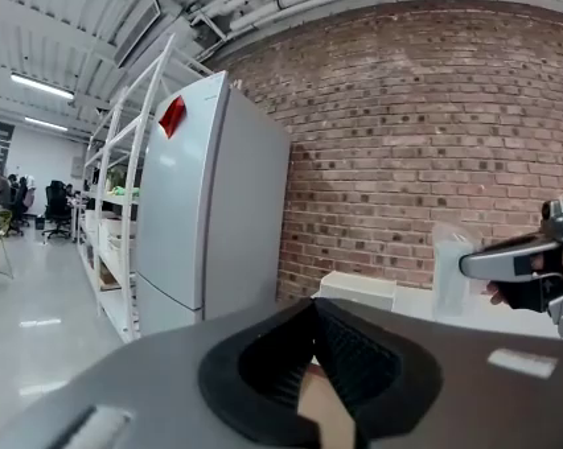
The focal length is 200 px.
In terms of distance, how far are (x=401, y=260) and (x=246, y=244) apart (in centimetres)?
70.4

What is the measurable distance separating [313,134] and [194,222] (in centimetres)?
81.7

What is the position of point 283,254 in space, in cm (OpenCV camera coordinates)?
(1.0, 17.5, 117.2)

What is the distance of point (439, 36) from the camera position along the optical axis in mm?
624

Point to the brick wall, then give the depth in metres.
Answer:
(451, 134), 0.670 metres

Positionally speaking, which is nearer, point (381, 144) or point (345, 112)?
point (381, 144)

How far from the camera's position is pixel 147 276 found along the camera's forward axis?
0.819m

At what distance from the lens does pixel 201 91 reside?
64.9 cm

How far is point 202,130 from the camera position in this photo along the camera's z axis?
62.7 centimetres

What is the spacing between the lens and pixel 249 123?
761 mm

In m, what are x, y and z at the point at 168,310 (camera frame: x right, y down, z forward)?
(-0.449, 0.342, 0.733)

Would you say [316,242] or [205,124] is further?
[316,242]

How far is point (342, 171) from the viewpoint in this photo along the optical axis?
0.973 m

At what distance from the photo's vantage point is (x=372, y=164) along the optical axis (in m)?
0.889

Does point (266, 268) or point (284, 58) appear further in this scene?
point (284, 58)

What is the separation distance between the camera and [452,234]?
16.7 centimetres

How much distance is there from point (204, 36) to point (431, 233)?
2374 mm

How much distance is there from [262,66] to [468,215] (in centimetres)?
172.2
